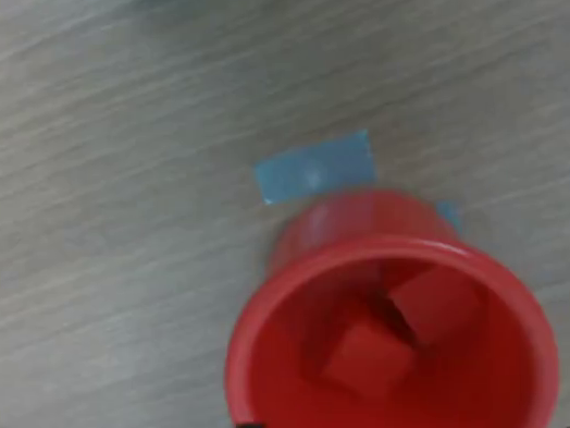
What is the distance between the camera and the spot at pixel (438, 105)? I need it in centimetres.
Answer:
23.9 centimetres
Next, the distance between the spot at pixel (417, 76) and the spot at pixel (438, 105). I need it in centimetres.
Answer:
1.3 centimetres
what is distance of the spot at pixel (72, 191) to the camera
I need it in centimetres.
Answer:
25.2 centimetres
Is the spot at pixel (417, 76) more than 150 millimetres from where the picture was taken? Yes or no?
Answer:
yes
